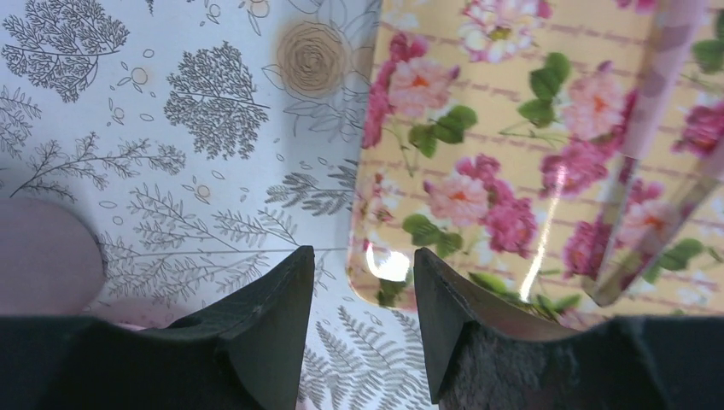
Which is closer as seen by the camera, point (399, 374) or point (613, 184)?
point (613, 184)

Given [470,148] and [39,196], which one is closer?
[470,148]

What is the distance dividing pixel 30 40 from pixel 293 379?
23.9cm

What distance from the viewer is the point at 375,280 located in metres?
0.224

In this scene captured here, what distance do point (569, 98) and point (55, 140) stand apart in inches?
11.57

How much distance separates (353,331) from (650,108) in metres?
0.204

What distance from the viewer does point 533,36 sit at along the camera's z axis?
183mm

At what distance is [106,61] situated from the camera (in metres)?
0.204

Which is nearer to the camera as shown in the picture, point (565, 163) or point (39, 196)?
point (565, 163)

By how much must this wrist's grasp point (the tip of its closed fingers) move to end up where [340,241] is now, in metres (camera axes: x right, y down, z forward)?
(-0.015, 0.001, 0.077)

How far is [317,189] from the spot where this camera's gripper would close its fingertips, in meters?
0.079

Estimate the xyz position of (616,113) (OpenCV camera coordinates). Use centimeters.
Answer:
(13.0, -5.0, 18.9)

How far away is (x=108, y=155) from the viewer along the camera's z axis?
0.220 meters

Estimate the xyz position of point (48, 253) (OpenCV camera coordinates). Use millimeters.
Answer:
(-175, 24, 201)

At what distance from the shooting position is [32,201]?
22.0 cm

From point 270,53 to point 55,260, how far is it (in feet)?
0.544

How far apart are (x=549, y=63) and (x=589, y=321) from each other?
15.2 centimetres

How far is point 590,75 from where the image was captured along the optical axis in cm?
18.5

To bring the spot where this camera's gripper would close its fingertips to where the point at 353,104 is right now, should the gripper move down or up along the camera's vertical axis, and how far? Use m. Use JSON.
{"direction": "up", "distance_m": 0.075}

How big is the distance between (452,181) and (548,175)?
0.170 feet

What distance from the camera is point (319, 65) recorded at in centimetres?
19.7

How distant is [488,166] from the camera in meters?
0.202

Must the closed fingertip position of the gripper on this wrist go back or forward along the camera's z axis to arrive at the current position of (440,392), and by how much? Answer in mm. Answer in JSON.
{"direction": "back", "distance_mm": 54}

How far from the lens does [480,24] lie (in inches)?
7.30

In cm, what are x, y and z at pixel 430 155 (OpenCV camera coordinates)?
(3.6, -2.9, 20.4)
